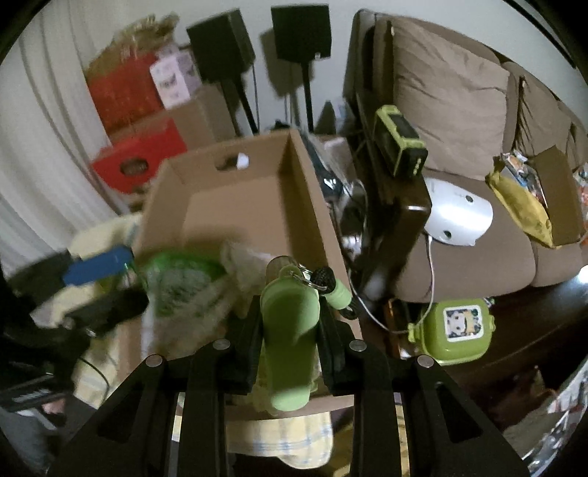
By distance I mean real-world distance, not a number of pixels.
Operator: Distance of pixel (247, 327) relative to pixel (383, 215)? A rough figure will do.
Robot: 39 cm
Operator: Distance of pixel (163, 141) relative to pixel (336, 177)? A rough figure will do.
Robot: 48 cm
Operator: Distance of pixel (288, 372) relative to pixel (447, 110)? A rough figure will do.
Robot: 80 cm
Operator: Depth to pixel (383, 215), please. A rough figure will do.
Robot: 41 cm
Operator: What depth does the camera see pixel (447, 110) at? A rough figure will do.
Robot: 49 cm
